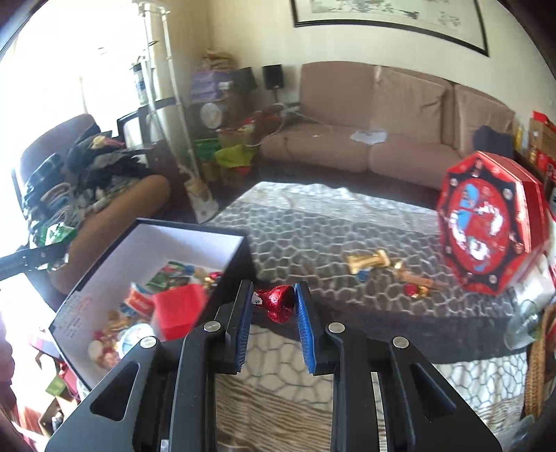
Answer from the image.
**Question:** In the actual world, the red foil candy at x=276, y=303 is how far from the patterned desk at x=313, y=223?
[1] 42.7 centimeters [2] 73.3 centimeters
**Answer:** 1

**Question:** how far apart the point at x=329, y=56 and the point at x=233, y=288
[1] 419.4 centimeters [2] 121.5 centimeters [3] 183.6 centimeters [4] 277.5 centimeters
**Answer:** 3

**Question:** quick check: the red foil candy at x=276, y=303 or the patterned desk at x=313, y=223 closer to cam?
[1] the red foil candy [2] the patterned desk
**Answer:** 1

**Question:** For this image, determine the depth of the point at x=447, y=142.
[1] 102.4 centimeters [2] 50.7 centimeters
**Answer:** 1

**Question:** Which one is deeper in the image, the point at x=366, y=313 or the point at x=329, y=56?
[1] the point at x=366, y=313 [2] the point at x=329, y=56
**Answer:** 2

**Question:** What is the depth value of the point at x=233, y=288?
[1] 141.8 centimeters [2] 306.2 centimeters [3] 30.4 centimeters [4] 65.7 centimeters
**Answer:** 3

**Question:** Need depth of the point at x=227, y=330 from the camera.
[1] 8.2 centimeters [2] 4.3 centimeters [3] 15.7 centimeters [4] 2.3 centimeters
**Answer:** 1

